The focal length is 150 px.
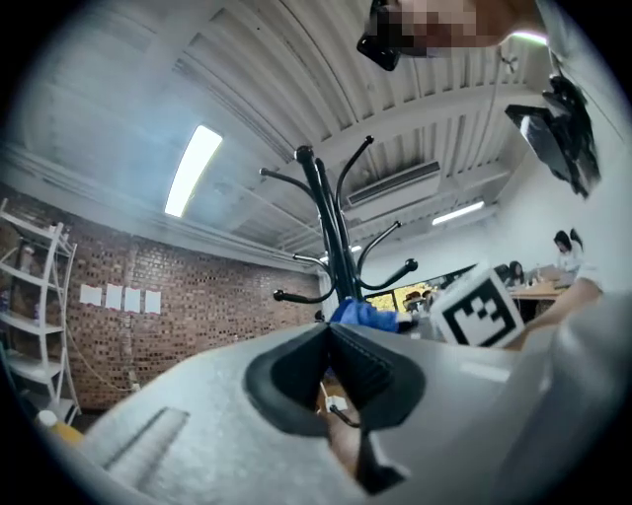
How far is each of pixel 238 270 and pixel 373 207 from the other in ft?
8.36

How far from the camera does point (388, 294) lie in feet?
12.36

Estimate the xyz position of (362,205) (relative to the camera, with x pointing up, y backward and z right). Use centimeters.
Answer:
(66.0, -205.6, 61.9)

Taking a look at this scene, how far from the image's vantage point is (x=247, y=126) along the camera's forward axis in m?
1.05

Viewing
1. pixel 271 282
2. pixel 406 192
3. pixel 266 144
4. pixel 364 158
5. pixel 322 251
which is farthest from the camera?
pixel 322 251

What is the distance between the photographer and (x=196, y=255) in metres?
1.90

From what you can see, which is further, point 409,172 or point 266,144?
point 409,172

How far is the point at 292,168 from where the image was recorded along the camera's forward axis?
150.7 centimetres

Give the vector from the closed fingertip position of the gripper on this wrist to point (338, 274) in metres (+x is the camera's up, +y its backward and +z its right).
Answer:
(0.012, -0.148, 0.024)

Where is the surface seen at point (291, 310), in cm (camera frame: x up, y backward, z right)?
(-140.1, -334.4, -66.7)

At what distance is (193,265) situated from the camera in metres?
1.81

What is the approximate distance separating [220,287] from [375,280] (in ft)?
11.92

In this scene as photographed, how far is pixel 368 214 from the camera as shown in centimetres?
230.8

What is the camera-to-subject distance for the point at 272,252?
2.93 m

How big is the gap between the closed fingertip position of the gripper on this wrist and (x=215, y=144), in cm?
116.0

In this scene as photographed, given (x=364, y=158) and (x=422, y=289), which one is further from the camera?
(x=422, y=289)

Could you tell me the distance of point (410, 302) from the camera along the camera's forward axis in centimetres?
242.8

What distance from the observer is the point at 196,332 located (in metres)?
1.53

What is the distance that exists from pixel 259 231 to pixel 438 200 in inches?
147.70

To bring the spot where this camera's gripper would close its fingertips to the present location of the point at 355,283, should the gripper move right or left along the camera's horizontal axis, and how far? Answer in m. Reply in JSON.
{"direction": "right", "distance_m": 0.053}

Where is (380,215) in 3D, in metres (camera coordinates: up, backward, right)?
(0.633, -2.490, 1.073)

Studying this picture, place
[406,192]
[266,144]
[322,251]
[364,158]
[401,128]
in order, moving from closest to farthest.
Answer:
[401,128] < [266,144] < [364,158] < [406,192] < [322,251]

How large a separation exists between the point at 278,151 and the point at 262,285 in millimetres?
2419

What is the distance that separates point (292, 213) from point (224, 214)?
3.697 ft

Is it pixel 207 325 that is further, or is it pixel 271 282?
pixel 271 282

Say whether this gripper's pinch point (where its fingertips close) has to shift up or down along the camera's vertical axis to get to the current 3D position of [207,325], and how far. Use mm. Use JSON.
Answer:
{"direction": "down", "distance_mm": 1031}

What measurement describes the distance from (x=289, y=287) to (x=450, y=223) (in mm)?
4309
